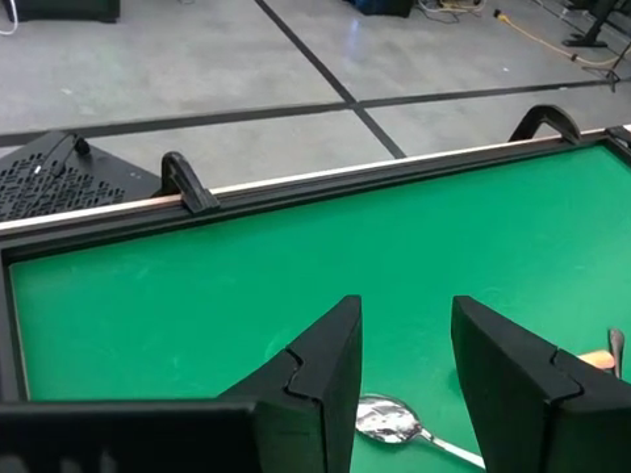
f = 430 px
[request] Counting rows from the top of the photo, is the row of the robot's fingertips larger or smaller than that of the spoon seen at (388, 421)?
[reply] smaller
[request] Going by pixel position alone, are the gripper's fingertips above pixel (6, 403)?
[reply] yes
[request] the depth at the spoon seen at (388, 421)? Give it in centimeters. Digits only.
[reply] 30.4
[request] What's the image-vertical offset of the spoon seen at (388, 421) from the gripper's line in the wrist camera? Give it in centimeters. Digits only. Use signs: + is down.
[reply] +17.0
